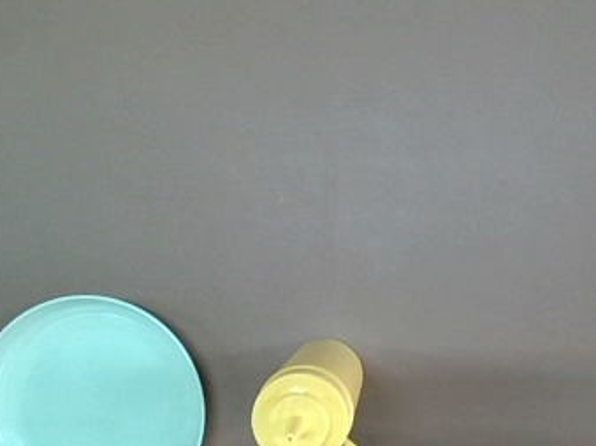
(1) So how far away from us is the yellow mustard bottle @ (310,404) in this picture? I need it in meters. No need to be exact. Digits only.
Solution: 0.42
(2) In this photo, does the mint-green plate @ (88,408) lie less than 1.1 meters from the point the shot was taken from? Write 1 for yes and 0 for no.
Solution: 1
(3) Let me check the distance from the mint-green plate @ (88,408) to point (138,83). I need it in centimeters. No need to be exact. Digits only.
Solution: 28
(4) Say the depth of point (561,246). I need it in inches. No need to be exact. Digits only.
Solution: 22
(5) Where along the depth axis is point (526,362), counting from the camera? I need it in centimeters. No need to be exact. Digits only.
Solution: 56
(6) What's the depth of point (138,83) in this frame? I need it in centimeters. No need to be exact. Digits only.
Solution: 62
